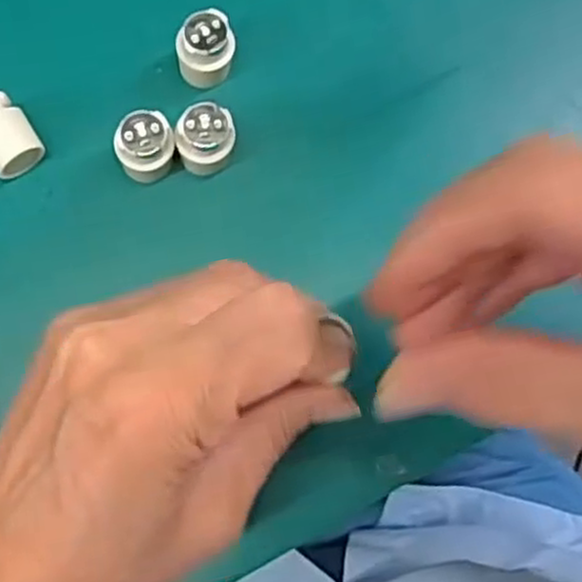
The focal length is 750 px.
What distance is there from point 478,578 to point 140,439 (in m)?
0.19

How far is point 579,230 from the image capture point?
15.8 centimetres

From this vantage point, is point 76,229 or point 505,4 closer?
point 76,229

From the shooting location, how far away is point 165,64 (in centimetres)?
29.0

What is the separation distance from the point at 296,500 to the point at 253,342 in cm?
10.0

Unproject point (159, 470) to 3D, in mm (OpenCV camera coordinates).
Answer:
(-32, 43, 180)

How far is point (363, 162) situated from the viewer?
0.30 metres

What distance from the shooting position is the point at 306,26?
30.1cm

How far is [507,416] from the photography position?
187 millimetres

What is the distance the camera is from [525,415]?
0.19 meters

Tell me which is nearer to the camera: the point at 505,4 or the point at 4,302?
the point at 4,302

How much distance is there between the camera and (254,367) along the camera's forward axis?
0.18m

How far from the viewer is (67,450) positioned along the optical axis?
7.16 inches

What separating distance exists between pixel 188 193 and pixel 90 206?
0.04m

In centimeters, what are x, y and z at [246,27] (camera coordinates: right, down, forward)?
(-1.8, -10.6, 29.7)

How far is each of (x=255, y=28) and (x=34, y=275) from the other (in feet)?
0.43

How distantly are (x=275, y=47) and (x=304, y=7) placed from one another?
0.070ft

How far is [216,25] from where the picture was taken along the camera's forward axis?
0.27 metres

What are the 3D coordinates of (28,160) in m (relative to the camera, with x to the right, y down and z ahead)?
(-0.097, -0.048, 0.266)

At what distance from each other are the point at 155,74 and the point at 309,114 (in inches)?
2.47
